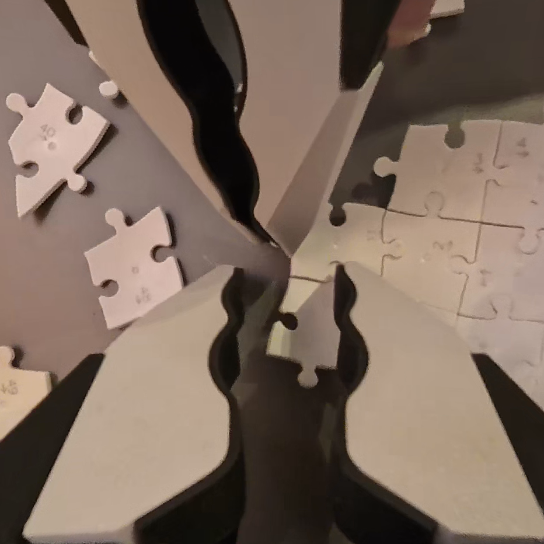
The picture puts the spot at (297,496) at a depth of 14 cm.
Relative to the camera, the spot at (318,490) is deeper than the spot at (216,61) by 4 cm.
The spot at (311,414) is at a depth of 14 cm.
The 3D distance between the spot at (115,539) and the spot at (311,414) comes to 9 cm.
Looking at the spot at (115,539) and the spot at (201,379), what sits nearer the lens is the spot at (115,539).
